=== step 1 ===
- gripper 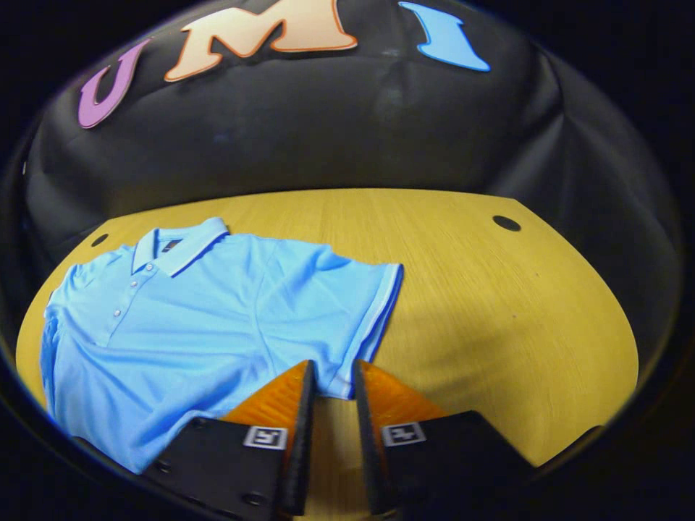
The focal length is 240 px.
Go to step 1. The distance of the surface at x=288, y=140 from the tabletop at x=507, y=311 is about 418 mm.
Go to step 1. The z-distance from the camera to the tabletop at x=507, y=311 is 160 mm.
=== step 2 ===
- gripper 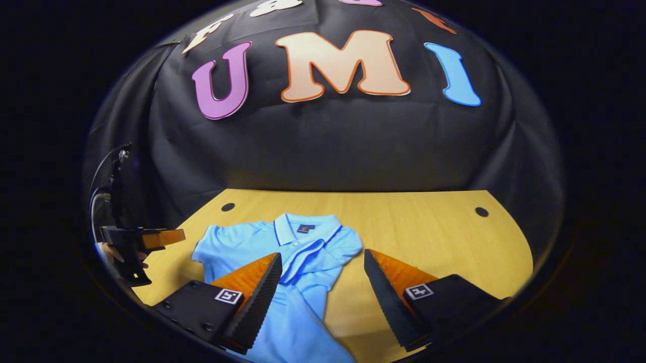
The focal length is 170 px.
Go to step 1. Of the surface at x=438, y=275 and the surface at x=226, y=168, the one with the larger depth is the surface at x=226, y=168.
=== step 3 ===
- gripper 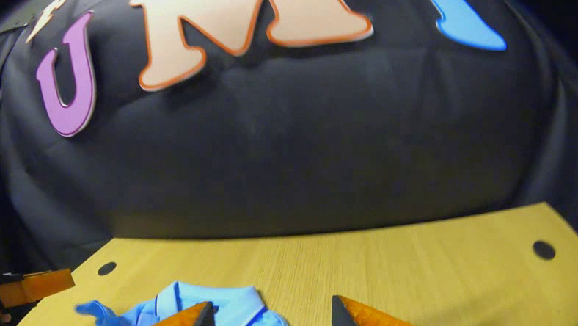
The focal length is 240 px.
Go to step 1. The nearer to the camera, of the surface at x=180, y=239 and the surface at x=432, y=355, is the surface at x=432, y=355.
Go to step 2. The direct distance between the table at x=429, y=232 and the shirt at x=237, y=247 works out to 434 mm.
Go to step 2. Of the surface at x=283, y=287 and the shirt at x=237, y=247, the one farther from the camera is the shirt at x=237, y=247.
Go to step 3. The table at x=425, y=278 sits 212 mm from the camera.
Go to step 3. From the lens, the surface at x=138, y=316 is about 211 mm away.
